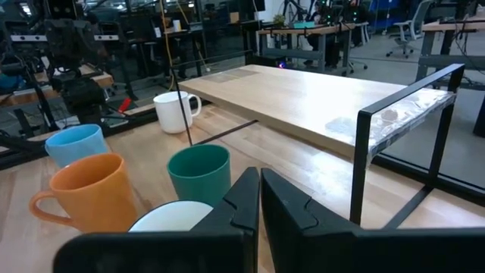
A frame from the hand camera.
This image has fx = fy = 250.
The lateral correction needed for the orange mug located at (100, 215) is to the left.
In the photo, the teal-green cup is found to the left of the gripper.
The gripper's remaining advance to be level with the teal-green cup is 0.214 meters.
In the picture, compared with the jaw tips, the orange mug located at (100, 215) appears lower.
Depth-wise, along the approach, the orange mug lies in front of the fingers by 0.159 meters.
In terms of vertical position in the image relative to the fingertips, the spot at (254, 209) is further down.
